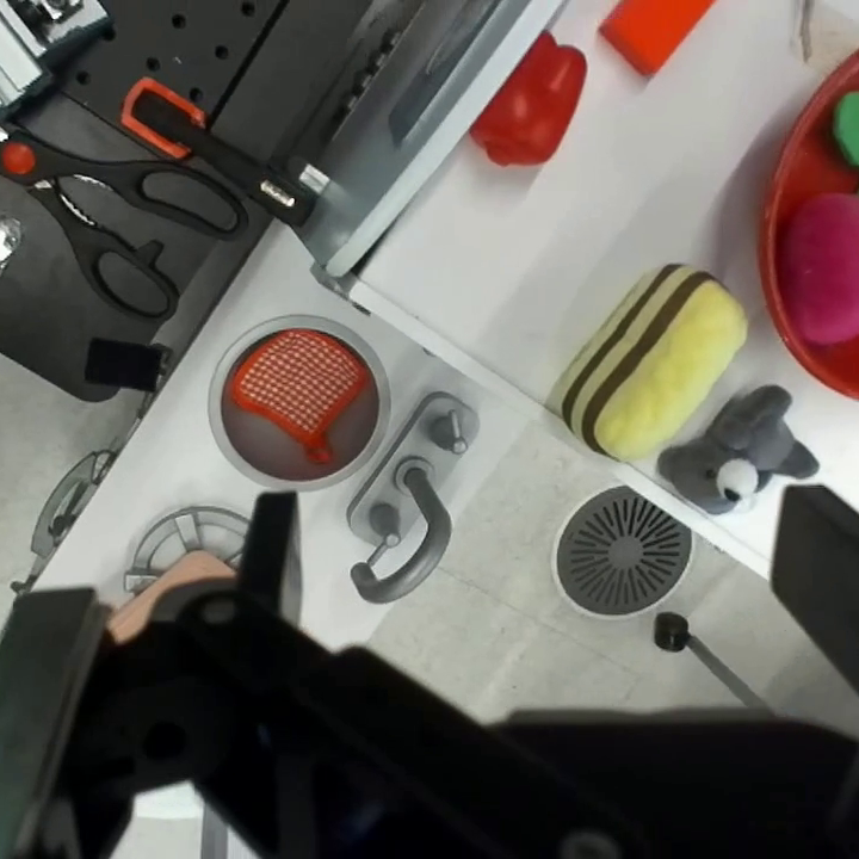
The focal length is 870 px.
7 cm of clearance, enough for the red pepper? Yes.
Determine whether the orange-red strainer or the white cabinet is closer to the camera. white cabinet
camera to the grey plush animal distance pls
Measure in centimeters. 39.8
